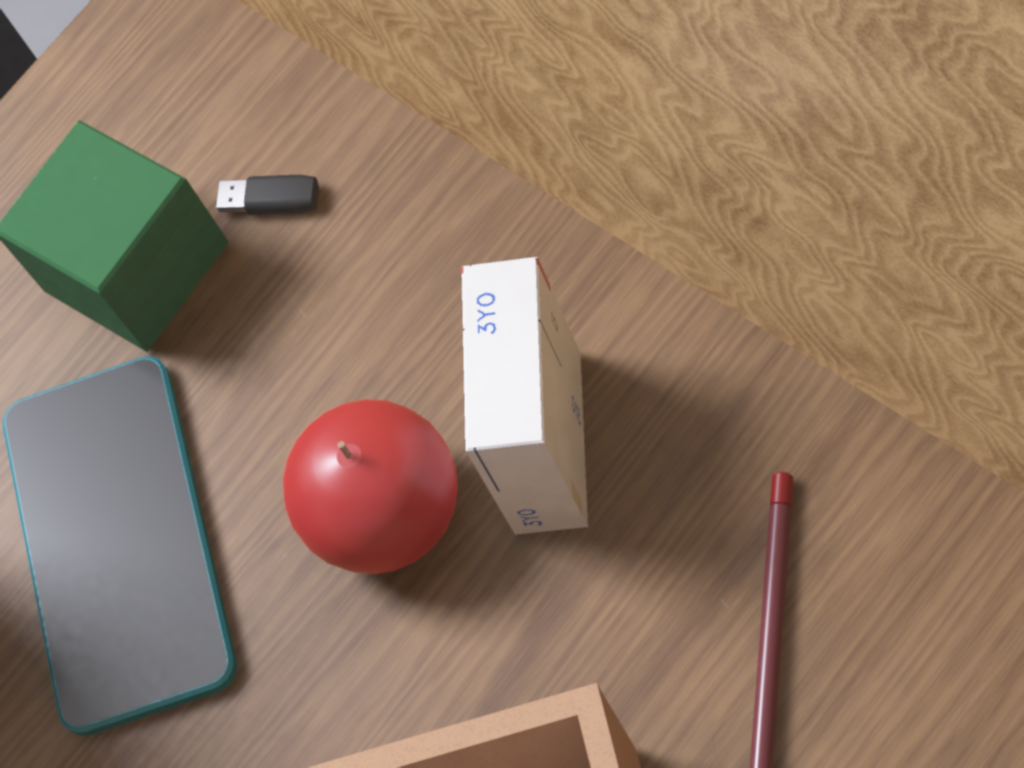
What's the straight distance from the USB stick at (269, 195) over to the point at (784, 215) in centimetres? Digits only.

25.3

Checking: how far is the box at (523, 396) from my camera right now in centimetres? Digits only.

85.2

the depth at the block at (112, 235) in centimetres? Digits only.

94.4

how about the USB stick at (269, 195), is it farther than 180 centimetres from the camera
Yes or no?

No

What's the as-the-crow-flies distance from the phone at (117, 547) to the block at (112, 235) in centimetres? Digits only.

11.7

